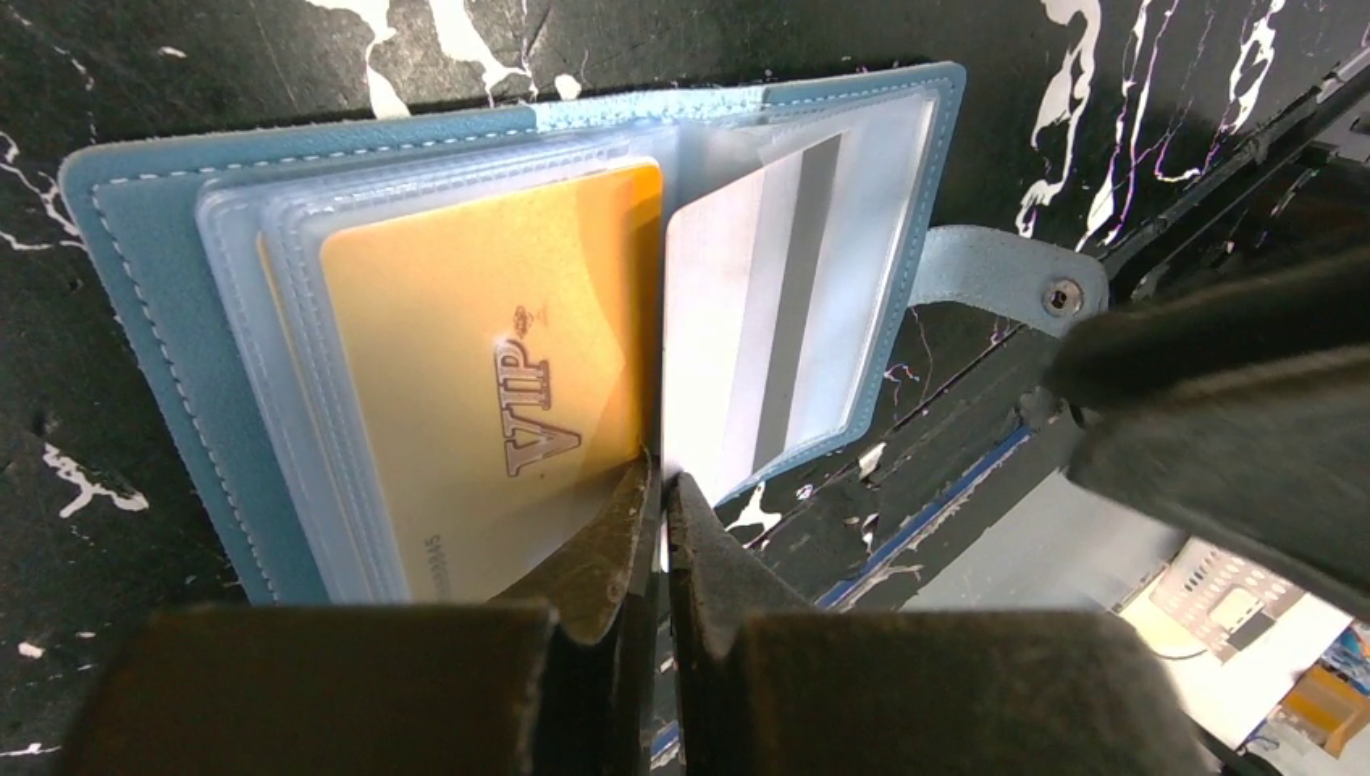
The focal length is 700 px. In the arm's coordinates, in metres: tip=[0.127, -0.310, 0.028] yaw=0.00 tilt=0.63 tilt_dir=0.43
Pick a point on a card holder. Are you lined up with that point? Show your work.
Card holder: pixel (235, 222)
Spot straight below the gripper: (628, 442)
Gap right in the image: about -0.059 m
Gap up in the image: about 0.068 m
Image right, in the arm's axes = (cos(yaw), sin(yaw)) = (cos(0.00), sin(0.00)) = (1.000, 0.000)
Image up, in the arm's axes = (-sin(yaw), cos(yaw)) = (0.000, 1.000)
Move = gap right * image right + gap up * image up = -0.059 * (1.000, 0.000) + 0.068 * (0.000, 1.000) = (-0.059, 0.068) m
Goal = tip + move = (0.127, -0.310) + (-0.059, 0.068) = (0.068, -0.242) m
Distance to move = sqrt((-0.059)^2 + 0.068^2) = 0.090 m
Lined up (within 0.02 m)? 0.090 >= 0.02, so no
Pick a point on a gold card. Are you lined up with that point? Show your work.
Gold card: pixel (496, 291)
Spot straight below the gripper: (628, 442)
Gap right in the image: about -0.029 m
Gap up in the image: about 0.052 m
Image right, in the arm's axes = (cos(yaw), sin(yaw)) = (cos(0.00), sin(0.00)) = (1.000, 0.000)
Image up, in the arm's axes = (-sin(yaw), cos(yaw)) = (0.000, 1.000)
Move = gap right * image right + gap up * image up = -0.029 * (1.000, 0.000) + 0.052 * (0.000, 1.000) = (-0.029, 0.052) m
Goal = tip + move = (0.127, -0.310) + (-0.029, 0.052) = (0.098, -0.258) m
Distance to move = sqrt((-0.029)^2 + 0.052^2) = 0.060 m
Lined up (within 0.02 m)? 0.060 >= 0.02, so no
